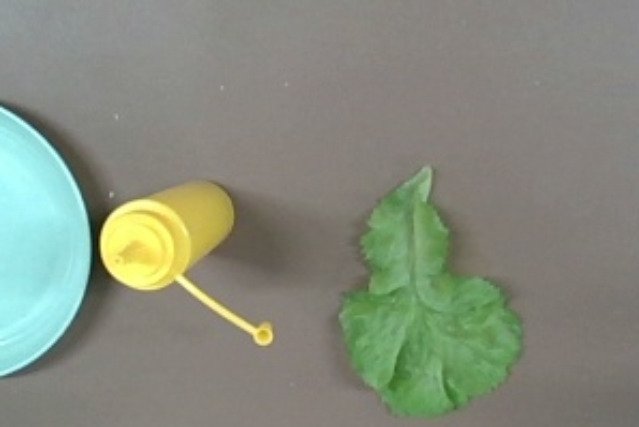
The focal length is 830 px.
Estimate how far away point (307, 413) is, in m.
0.589
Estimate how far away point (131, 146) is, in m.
0.559
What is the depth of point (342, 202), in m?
0.562
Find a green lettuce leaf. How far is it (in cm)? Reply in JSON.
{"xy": [434, 335], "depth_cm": 56.5}
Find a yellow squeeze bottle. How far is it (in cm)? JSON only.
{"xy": [153, 239], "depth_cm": 41.7}
